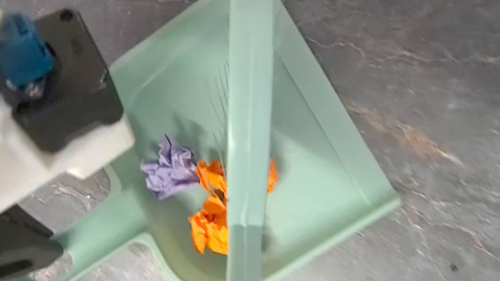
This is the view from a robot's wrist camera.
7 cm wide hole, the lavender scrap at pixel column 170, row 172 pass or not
yes
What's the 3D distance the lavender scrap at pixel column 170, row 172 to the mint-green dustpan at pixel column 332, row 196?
10 cm
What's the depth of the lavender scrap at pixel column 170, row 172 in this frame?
27 cm
